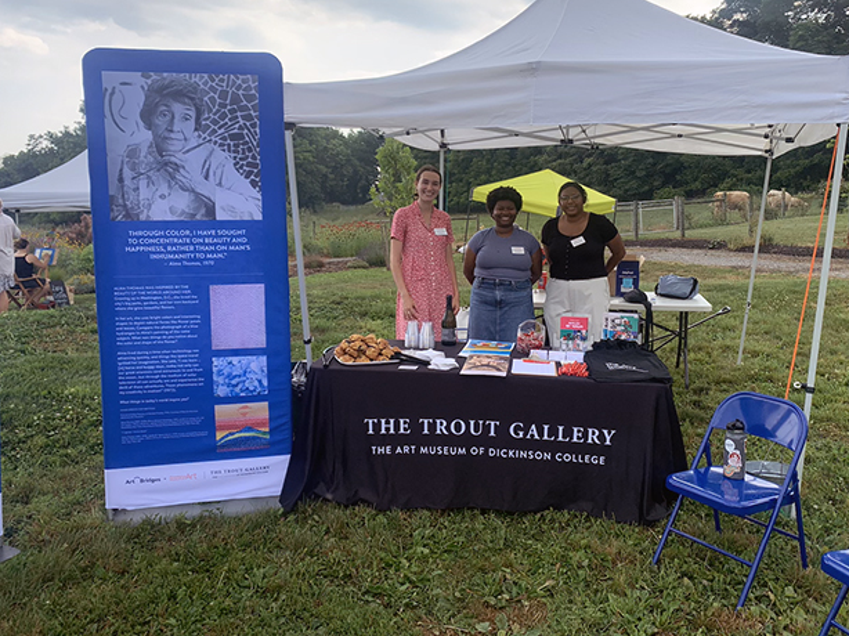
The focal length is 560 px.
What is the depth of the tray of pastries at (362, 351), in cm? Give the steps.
Edges: (333, 352), (399, 349)
Real span ≈ 33.5 cm
Span in pixels = √((399 - 333)² + (352 - 349)²) = 66 px
Distance from the camera = focal length × real span / span in pixels = 560 × 33.5 / 66 = 284.2 cm
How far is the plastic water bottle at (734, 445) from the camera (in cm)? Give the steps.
Edges: (735, 419), (733, 479)
Real span ≈ 25.1 cm
Span in pixels = √((735 - 733)² + (479 - 419)²) = 60 px
Distance from the camera = focal length × real span / span in pixels = 560 × 25.1 / 60 = 234.3 cm
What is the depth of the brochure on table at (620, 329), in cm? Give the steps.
Edges: (603, 327), (639, 327)
Real span ≈ 20.7 cm
Span in pixels = 639 - 603 = 36 px
Distance from the camera = focal length × real span / span in pixels = 560 × 20.7 / 36 = 322.0 cm
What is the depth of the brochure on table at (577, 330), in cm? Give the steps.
Edges: (575, 315), (575, 351)
Real span ≈ 20.0 cm
Span in pixels = 351 - 315 = 36 px
Distance from the camera = focal length × real span / span in pixels = 560 × 20.0 / 36 = 311.1 cm
